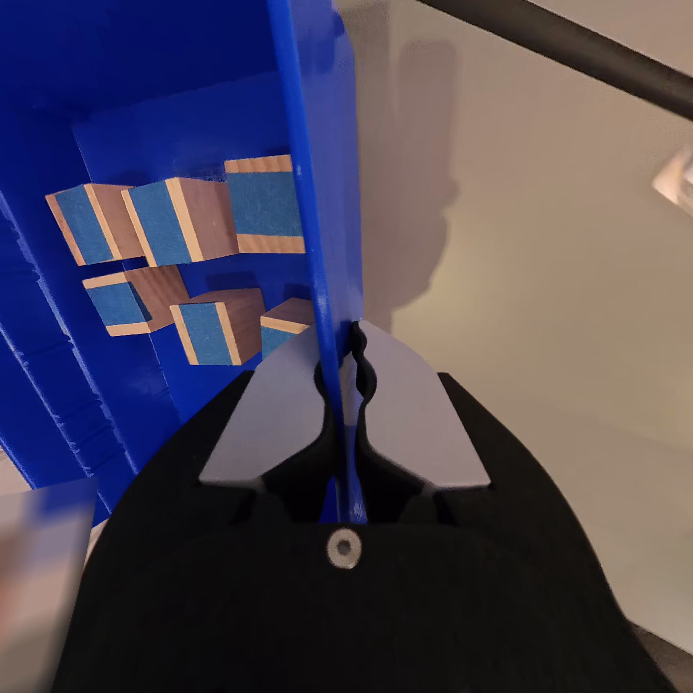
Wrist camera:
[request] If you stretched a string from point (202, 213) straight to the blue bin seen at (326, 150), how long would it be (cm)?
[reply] I get 9.1 centimetres.
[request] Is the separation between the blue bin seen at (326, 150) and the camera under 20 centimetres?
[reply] yes
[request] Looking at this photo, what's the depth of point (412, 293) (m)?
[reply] Its depth is about 0.345 metres.
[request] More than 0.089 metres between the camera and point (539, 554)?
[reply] no
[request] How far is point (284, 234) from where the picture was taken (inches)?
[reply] Its depth is about 5.3 inches.
